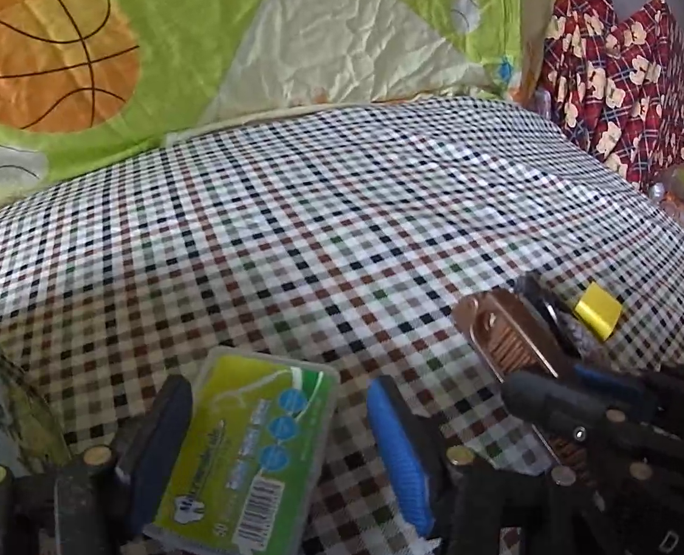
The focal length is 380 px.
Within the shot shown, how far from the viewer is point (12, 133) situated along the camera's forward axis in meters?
0.20

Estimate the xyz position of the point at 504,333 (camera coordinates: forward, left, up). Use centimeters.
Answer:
(13.4, -6.4, -2.1)

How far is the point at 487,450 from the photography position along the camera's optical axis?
0.449ft

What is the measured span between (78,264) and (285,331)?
15.0 cm

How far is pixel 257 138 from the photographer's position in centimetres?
33.9

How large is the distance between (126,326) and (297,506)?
0.13m

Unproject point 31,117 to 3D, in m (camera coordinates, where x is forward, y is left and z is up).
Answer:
(0.207, 0.250, 0.140)

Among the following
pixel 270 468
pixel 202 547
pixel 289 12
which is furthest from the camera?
pixel 289 12

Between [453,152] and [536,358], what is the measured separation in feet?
0.87

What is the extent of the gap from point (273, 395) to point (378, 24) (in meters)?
0.40

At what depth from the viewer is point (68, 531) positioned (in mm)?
39

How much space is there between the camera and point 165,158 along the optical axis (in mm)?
310

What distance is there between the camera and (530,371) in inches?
4.73

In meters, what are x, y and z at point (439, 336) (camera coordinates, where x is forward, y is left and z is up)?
(0.180, -0.049, -0.029)

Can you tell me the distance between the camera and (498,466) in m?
0.13

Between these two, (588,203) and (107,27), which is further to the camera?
(588,203)

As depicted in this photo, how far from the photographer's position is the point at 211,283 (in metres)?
0.20

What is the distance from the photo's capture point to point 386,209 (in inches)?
9.99

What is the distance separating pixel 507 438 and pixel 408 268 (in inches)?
4.34

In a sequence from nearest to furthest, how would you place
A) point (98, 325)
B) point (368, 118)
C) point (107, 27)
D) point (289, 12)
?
point (98, 325) < point (107, 27) < point (289, 12) < point (368, 118)

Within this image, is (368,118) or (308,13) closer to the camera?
(308,13)

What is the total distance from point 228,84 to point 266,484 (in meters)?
0.34

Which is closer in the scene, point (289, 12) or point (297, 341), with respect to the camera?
point (297, 341)
